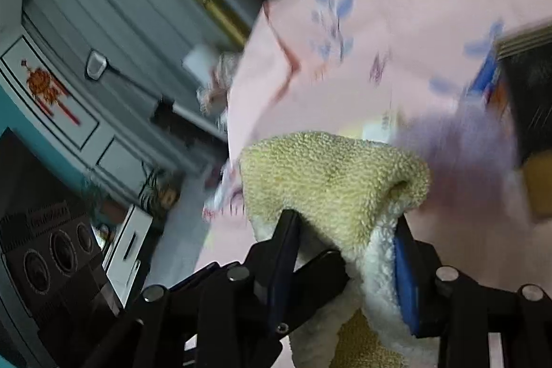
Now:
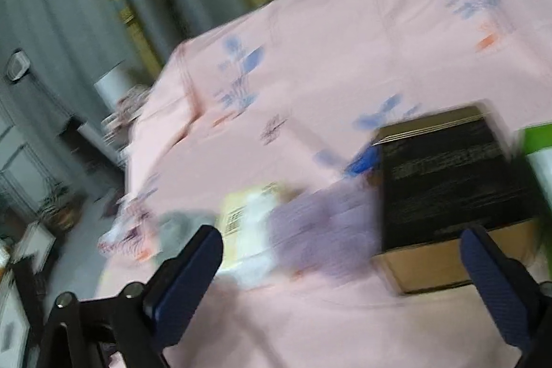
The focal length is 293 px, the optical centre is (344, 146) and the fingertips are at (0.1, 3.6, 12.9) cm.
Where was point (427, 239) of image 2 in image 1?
out of view
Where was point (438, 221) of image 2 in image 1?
out of view
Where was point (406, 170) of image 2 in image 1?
[538, 78]
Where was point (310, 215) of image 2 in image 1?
[437, 137]
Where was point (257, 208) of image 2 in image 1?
[379, 136]
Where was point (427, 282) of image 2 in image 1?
out of view
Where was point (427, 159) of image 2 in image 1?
out of view
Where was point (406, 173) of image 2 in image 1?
[539, 80]
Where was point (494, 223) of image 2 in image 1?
out of view
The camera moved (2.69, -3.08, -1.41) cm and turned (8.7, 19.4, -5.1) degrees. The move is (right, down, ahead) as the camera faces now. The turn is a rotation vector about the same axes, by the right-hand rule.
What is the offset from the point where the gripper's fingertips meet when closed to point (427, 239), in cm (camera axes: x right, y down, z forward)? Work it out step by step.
In image 1: out of view, so can't triangulate
Estimated depth ≈ 18.6 cm
Right of the camera ≈ 5.6 cm
Down from the camera ≈ 6.3 cm
Offset = (right, down, depth) - fingertips = (5.6, 6.3, 18.6) - (0.1, 3.6, 12.9) = (5.5, 2.7, 5.7) cm
Between the fingers? no
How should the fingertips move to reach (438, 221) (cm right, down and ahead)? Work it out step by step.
In image 1: out of view, so can't triangulate
Estimated depth ≈ 19.3 cm
Right of the camera ≈ 6.6 cm
Down from the camera ≈ 5.2 cm
Offset = (right, down, depth) - fingertips = (6.6, 5.2, 19.3) - (0.1, 3.6, 12.9) = (6.5, 1.6, 6.4) cm
Between the fingers? no
